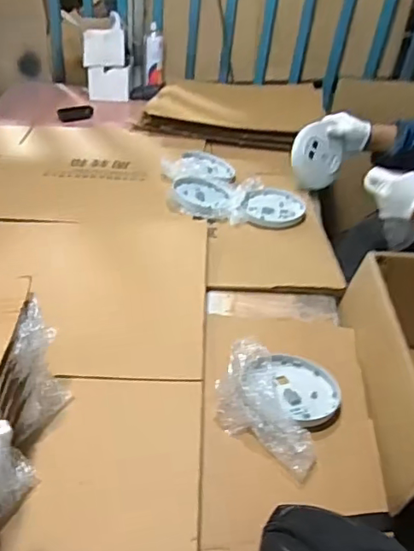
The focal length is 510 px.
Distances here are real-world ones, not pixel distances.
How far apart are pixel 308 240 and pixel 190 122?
1.849ft

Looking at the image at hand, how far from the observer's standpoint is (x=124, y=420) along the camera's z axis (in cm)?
65.0

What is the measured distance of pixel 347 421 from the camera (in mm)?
714

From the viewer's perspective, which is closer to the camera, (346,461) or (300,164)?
(346,461)

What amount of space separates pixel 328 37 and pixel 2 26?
3.318ft

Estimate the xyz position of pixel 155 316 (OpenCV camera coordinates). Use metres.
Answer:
(-0.085, 0.071, 0.852)

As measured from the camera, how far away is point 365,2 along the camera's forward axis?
179.5cm

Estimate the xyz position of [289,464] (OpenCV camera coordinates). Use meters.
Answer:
(0.105, 0.235, 0.621)

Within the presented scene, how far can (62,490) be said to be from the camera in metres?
0.549

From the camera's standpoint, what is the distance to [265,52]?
184.7cm

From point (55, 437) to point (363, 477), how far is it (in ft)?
1.284

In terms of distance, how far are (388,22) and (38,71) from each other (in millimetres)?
1071

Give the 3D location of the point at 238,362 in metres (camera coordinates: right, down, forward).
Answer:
(0.042, 0.120, 0.699)

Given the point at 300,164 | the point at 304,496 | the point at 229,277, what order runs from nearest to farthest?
the point at 304,496
the point at 229,277
the point at 300,164

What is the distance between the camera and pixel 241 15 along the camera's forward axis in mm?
1809

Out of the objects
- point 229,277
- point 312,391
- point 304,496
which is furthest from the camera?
point 229,277

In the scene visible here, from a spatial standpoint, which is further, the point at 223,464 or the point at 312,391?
the point at 312,391

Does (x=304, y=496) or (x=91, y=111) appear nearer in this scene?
(x=304, y=496)

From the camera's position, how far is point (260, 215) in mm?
1158

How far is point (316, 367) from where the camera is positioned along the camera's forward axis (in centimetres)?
78.3

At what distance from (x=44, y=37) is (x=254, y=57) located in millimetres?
669

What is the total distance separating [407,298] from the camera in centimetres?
118.0

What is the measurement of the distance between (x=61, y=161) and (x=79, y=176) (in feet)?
0.280
